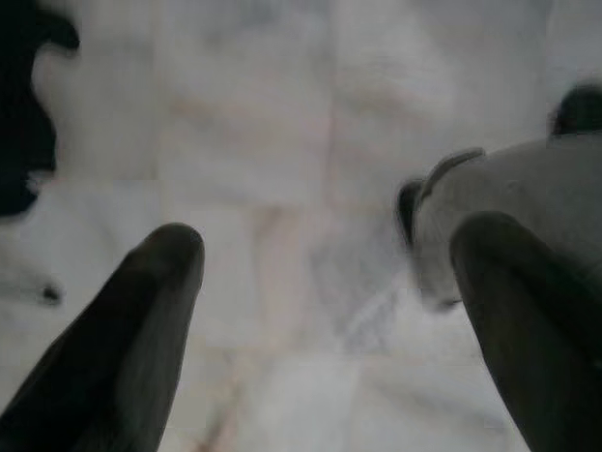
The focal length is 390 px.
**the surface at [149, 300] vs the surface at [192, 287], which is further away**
the surface at [192, 287]

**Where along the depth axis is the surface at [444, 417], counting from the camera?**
61.9 cm

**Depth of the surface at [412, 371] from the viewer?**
60.9 cm

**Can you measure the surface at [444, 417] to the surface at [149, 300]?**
67.5 cm

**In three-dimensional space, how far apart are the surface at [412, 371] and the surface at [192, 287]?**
59.3 cm

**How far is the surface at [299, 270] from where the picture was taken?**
60.5 cm

